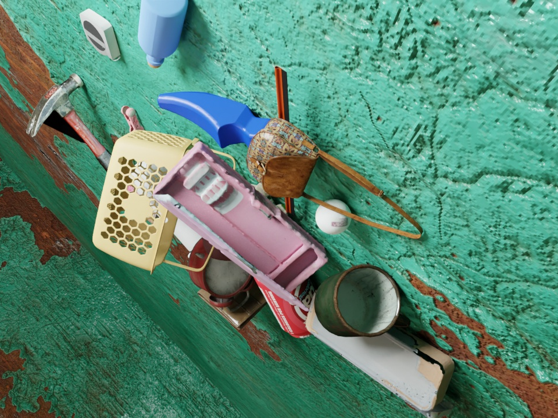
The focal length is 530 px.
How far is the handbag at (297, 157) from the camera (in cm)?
54.7
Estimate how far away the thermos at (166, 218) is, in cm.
100.8
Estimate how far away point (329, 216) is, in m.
0.583
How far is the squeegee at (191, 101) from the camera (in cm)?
62.4
